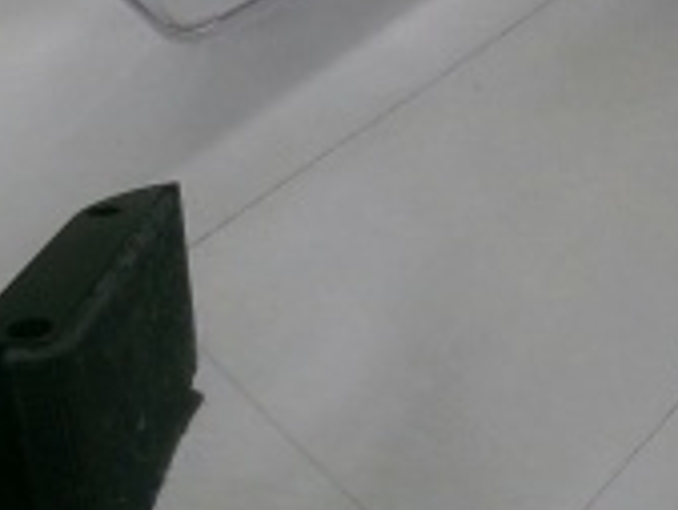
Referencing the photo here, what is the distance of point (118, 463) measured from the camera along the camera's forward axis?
0.091 m

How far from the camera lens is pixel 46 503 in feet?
0.275

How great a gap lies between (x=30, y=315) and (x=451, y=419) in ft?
0.313

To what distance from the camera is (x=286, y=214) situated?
18.8 centimetres

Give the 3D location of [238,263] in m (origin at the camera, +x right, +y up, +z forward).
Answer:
(-0.020, -0.002, 0.180)

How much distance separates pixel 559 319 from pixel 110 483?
11.1 centimetres

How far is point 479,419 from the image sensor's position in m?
0.162

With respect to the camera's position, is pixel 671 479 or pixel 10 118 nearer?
pixel 671 479

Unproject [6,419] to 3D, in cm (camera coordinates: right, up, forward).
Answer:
(-3.1, -1.6, 8.3)

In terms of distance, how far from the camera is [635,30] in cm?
22.9

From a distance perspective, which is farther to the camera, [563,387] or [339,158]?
[339,158]

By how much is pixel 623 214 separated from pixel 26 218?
0.128m

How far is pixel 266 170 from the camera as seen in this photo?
19.5 cm

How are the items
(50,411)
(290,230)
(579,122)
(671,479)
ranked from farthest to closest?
(579,122) > (290,230) > (671,479) > (50,411)

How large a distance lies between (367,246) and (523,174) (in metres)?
0.042

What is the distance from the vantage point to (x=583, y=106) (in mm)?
212

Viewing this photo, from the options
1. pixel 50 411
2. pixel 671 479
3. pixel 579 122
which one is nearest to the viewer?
pixel 50 411

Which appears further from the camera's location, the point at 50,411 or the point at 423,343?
the point at 423,343

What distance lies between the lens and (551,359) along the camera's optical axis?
0.559 ft

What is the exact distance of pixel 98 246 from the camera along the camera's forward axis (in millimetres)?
99

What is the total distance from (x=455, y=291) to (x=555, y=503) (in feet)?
0.157

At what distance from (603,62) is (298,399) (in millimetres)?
122

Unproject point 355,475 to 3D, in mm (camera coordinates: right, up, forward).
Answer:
(3, -40, 154)
